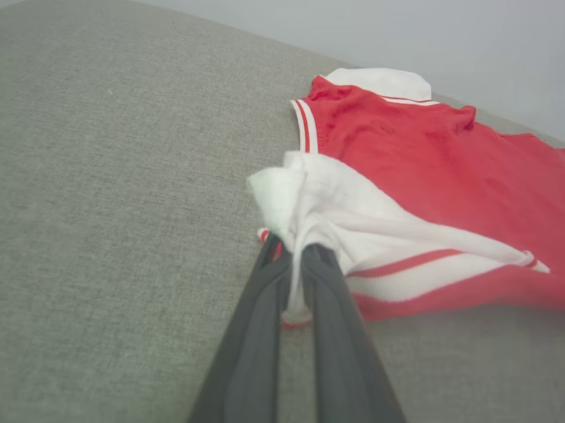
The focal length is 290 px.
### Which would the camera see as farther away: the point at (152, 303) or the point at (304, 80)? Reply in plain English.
Of the two, the point at (152, 303) and the point at (304, 80), the farther is the point at (304, 80).

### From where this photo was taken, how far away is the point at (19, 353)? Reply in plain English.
The distance from the camera to the point at (19, 353) is 4.9 in.

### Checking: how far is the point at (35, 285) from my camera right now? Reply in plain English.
As far as I can tell, the point at (35, 285) is 5.5 in from the camera.

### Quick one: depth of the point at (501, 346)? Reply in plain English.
The photo places the point at (501, 346) at a depth of 6.8 in.

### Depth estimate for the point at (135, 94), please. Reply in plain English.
The photo places the point at (135, 94) at a depth of 9.3 in.

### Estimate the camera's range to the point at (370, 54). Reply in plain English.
In camera coordinates, the point at (370, 54) has a depth of 22.1 in.

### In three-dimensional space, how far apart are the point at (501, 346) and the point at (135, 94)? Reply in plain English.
The direct distance between the point at (501, 346) and the point at (135, 94) works out to 12.6 in.

